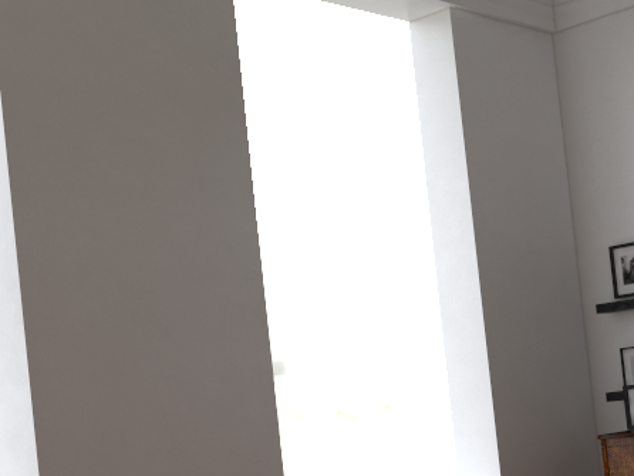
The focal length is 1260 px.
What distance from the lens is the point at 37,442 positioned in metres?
4.78

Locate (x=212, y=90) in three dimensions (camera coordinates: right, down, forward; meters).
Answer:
(-0.46, -0.65, 5.76)

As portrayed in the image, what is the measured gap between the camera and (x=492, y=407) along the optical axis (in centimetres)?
685

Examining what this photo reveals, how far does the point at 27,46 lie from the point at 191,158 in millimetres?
868

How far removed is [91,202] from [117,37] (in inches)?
29.1

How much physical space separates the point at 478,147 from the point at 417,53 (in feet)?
2.14

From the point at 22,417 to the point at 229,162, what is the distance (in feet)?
5.11

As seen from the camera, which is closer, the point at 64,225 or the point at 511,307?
the point at 64,225

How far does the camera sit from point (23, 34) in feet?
16.7

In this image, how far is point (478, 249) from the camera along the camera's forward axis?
6.99 meters

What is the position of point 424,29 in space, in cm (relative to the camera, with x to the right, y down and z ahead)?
(61, -117, 728)

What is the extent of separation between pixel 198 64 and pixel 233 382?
142 cm

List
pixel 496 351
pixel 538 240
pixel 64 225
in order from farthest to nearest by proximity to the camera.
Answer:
pixel 538 240 → pixel 496 351 → pixel 64 225

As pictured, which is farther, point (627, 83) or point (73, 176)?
point (627, 83)

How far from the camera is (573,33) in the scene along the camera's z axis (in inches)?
306

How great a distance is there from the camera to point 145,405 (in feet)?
17.0

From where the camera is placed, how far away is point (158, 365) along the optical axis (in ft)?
17.2

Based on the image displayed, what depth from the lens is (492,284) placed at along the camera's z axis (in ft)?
23.1

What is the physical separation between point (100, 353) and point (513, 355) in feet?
9.26

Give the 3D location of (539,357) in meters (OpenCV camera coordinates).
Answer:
(1.29, 0.69, 7.24)

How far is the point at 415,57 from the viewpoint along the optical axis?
7314 mm

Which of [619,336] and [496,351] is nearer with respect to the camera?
[496,351]

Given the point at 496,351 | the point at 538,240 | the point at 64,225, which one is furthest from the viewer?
the point at 538,240
